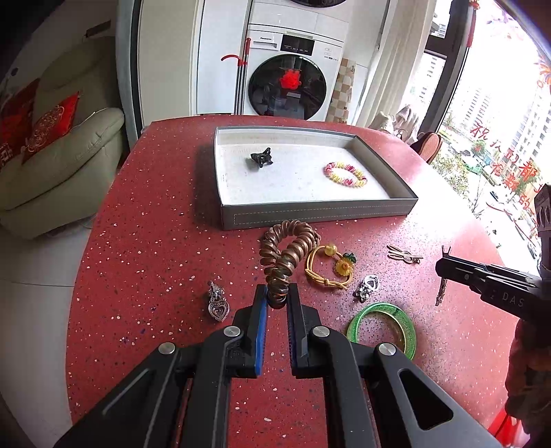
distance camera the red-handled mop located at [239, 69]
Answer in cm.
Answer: Somewhere near 80.4 centimeters.
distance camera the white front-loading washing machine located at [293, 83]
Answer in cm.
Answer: Somewhere near 106.4 centimeters.
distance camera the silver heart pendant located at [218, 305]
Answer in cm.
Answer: Somewhere near 17.1 centimeters.
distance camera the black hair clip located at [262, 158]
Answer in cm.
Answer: Somewhere near 31.0 centimeters.
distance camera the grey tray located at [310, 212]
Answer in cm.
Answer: Somewhere near 24.1 centimeters.
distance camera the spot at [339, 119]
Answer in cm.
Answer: Somewhere near 136.7 centimeters.
